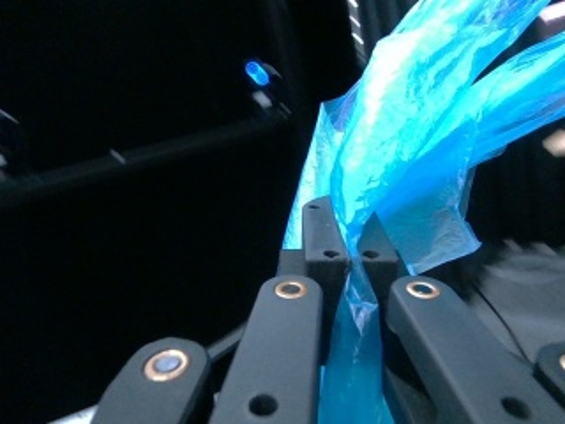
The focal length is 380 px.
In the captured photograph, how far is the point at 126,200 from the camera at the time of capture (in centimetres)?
117.6

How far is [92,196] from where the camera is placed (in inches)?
44.36

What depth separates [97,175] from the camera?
1125mm

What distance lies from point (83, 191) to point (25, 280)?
0.28m

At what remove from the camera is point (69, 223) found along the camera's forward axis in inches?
43.28

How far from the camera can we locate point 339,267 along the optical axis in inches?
3.23

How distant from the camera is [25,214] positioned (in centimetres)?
104.2

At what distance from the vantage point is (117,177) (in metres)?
1.16

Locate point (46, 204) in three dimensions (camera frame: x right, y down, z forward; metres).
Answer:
(-0.645, -0.022, 1.067)

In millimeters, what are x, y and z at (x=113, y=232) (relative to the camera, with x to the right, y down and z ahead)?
(-506, 61, 1166)

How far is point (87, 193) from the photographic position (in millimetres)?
1119

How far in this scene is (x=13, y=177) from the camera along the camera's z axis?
1033 mm

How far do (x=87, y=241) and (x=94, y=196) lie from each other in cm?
13.0

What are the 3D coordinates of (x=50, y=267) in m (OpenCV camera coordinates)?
(-0.646, 0.155, 1.084)
